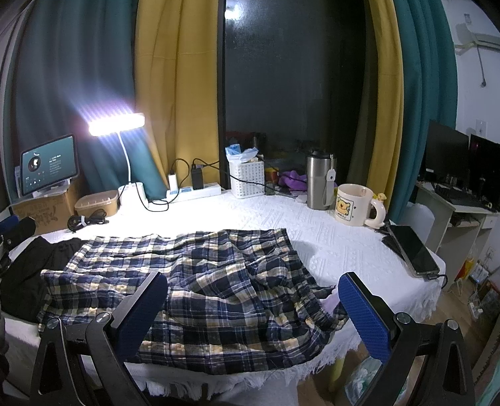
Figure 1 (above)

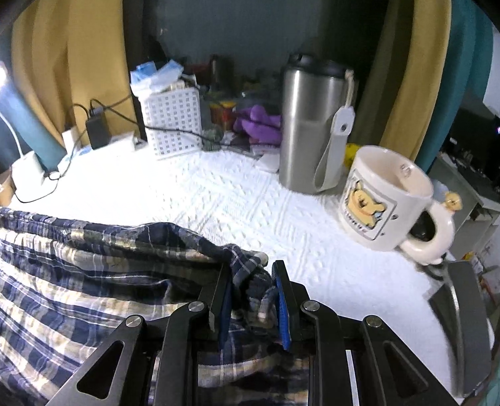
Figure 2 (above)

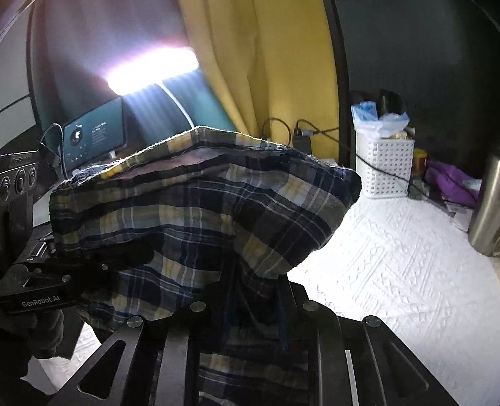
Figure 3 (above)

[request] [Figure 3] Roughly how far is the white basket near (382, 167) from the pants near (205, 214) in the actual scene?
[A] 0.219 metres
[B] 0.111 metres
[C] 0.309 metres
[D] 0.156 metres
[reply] [C] 0.309 metres
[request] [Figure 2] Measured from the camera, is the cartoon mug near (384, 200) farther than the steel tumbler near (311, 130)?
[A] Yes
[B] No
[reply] [B] No
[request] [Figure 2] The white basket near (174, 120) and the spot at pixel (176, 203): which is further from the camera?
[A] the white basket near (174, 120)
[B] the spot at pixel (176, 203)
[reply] [A] the white basket near (174, 120)
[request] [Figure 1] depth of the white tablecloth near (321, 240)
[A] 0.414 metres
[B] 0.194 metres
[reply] [A] 0.414 metres
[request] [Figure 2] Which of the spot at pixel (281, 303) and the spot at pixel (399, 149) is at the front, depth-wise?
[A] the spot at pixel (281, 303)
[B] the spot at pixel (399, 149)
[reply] [A] the spot at pixel (281, 303)
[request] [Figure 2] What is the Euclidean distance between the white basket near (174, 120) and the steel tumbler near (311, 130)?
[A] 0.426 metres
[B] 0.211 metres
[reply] [B] 0.211 metres
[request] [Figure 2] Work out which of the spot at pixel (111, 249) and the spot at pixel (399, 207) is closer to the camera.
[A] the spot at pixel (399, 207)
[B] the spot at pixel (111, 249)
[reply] [B] the spot at pixel (111, 249)
